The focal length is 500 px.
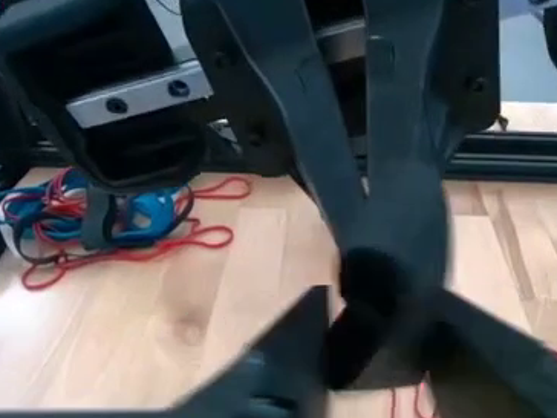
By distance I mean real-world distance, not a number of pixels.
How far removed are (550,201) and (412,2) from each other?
436 millimetres

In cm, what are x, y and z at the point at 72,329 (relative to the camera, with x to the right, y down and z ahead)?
(-14.8, 8.8, 36.9)

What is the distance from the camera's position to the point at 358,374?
0.087m

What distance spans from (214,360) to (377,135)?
0.282 m

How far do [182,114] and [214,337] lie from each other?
0.745 ft

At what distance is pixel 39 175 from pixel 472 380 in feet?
1.780

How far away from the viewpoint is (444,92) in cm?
12.9

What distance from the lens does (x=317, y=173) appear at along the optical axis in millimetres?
92

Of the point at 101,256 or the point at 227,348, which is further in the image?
the point at 101,256

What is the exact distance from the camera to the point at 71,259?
0.428 m

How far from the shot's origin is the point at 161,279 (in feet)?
1.333

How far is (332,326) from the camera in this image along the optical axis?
8.7 cm

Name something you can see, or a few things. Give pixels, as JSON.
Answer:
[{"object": "dark band", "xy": [368, 282]}]

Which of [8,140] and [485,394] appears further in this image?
[8,140]

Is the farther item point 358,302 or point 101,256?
point 101,256

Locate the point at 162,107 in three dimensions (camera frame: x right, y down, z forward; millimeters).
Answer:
(-36, -32, 161)

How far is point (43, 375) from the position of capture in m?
0.338

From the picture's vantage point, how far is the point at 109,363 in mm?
343
